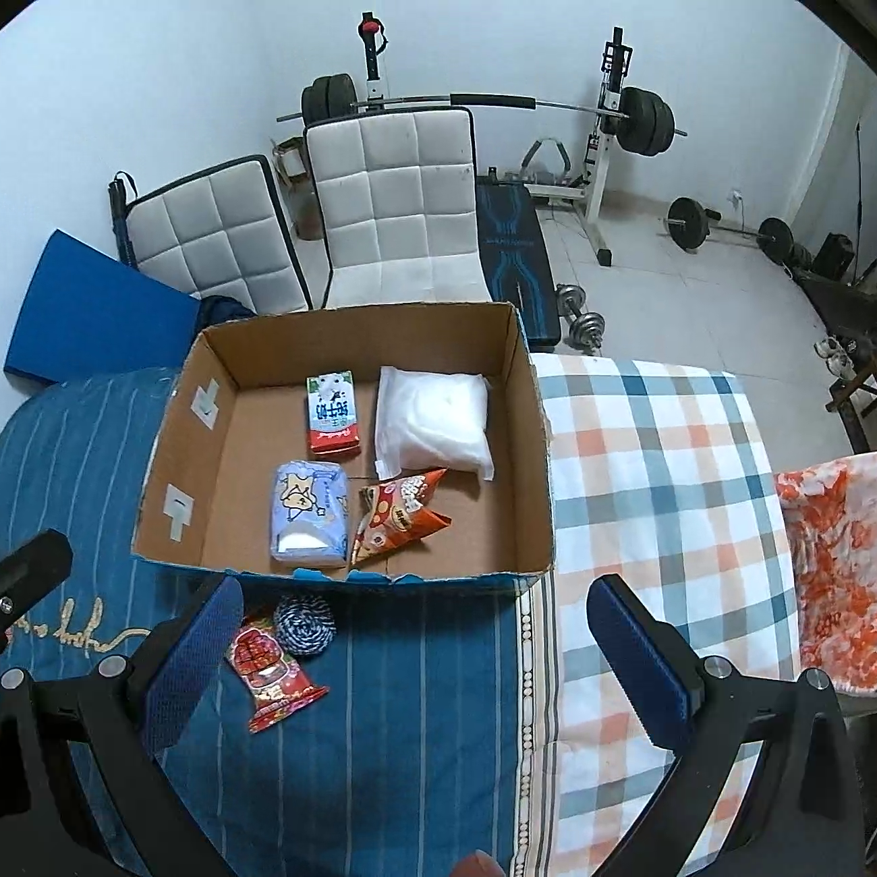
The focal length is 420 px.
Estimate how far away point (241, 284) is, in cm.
89.8
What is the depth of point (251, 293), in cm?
92.5
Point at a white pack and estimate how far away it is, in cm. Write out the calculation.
Pixel: (437, 422)
Endpoints: (375, 423), (486, 426)
Span in pixels = √((486 − 375)² + (426 − 423)²) = 111 px
Real span ≈ 10.7 cm
Depth = focal length × real span ÷ span in pixels = 420 × 10.7 ÷ 111 = 40.5 cm
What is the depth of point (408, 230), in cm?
96.2
